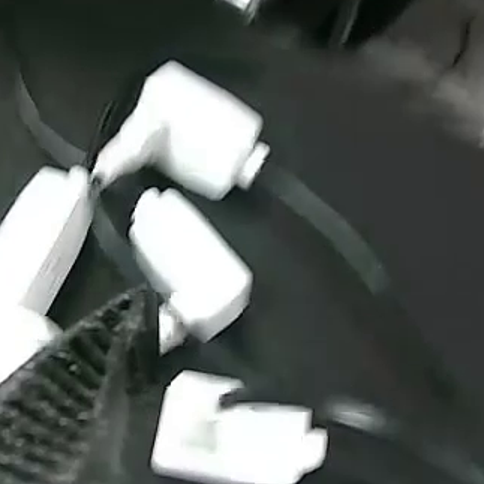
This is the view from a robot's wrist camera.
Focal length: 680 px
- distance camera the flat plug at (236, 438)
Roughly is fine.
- Around 24 centimetres
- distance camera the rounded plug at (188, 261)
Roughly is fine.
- Around 24 centimetres
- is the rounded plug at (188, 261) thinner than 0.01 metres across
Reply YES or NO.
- NO
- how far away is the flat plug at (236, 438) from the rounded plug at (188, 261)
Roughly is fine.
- Around 6 centimetres
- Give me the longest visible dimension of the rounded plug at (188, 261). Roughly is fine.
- Around 6 centimetres
